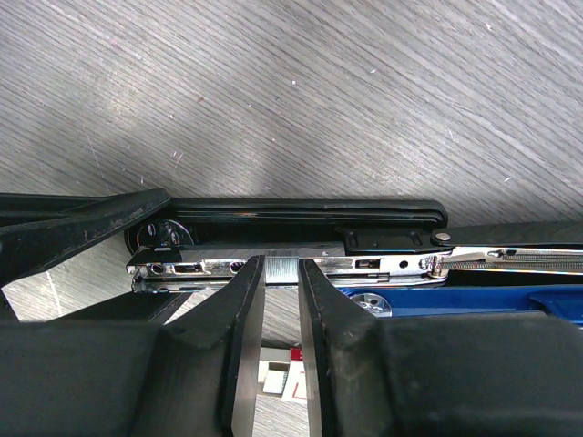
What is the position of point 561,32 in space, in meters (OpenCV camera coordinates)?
(0.106, -0.073, 0.136)

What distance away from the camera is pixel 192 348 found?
47 mm

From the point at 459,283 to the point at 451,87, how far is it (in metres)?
0.086

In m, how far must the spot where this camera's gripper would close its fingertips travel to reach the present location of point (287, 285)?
0.015

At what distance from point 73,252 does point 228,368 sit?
0.081 meters

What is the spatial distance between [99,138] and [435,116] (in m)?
0.151

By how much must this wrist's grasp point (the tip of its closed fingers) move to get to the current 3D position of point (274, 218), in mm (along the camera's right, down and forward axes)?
(-4, -20, 21)

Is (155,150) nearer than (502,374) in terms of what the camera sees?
No

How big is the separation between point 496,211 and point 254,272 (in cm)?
12.2

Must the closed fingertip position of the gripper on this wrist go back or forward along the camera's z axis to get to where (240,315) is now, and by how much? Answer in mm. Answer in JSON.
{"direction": "back", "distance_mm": 60}

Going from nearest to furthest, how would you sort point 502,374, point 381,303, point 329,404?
point 502,374
point 329,404
point 381,303

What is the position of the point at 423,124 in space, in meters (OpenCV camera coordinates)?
(0.059, -0.043, 0.154)

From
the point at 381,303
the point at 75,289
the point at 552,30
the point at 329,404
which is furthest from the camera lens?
the point at 75,289

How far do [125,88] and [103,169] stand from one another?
4.1cm

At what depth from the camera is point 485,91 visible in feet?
0.481

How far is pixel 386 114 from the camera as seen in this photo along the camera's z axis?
0.153 m

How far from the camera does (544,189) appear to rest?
0.538 ft

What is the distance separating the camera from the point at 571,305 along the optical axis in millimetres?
172

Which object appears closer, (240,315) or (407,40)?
(240,315)

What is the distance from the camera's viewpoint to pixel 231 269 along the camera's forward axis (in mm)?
159

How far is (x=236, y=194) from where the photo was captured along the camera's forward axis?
174mm

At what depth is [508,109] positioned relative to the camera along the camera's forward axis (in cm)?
15.0

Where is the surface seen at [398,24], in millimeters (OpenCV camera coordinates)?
(43, -77, 138)

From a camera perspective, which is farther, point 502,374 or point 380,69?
point 380,69

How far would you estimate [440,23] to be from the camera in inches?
5.39

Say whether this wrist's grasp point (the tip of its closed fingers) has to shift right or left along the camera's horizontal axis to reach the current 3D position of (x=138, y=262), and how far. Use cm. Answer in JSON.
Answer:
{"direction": "left", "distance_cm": 6.1}

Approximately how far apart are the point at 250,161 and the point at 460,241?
9.9 centimetres
